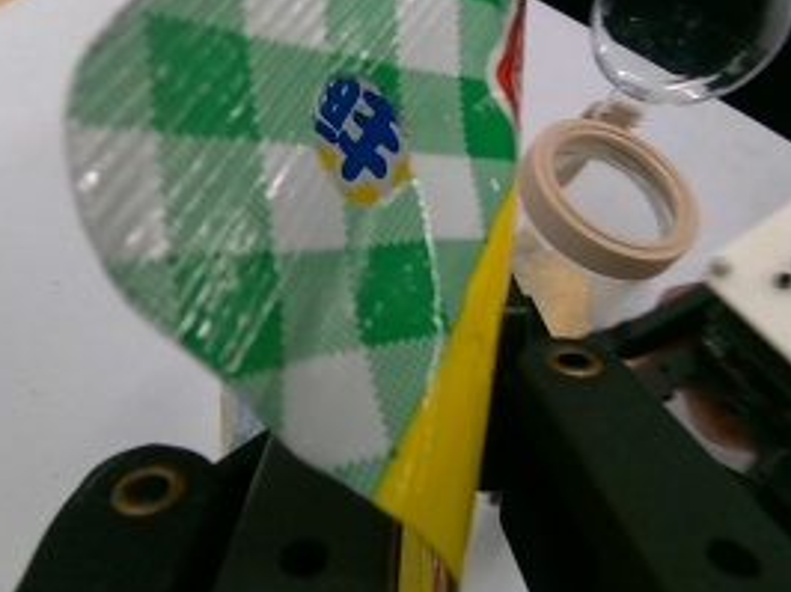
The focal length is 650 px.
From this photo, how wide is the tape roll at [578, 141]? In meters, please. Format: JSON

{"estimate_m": 0.075}

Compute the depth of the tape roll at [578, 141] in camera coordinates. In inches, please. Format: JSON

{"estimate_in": 11.8}

